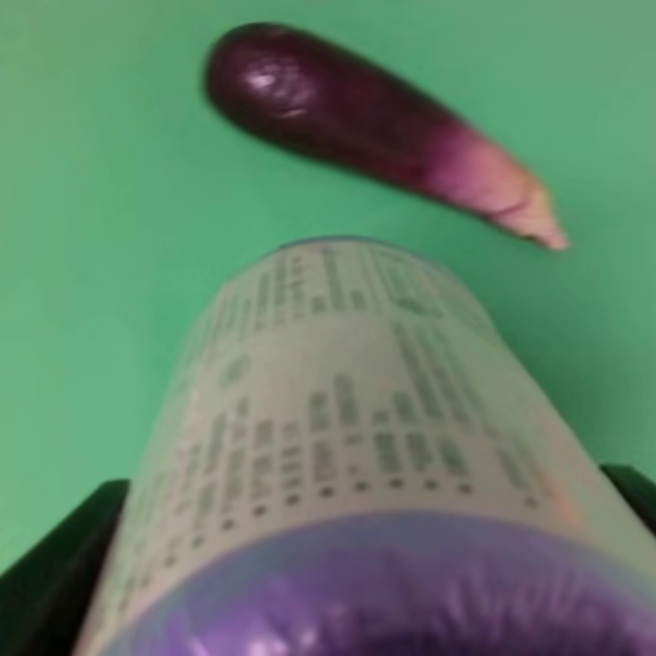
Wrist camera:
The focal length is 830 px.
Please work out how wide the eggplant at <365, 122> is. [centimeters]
Around 3.9cm across.

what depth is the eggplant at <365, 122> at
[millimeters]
That's 319mm.

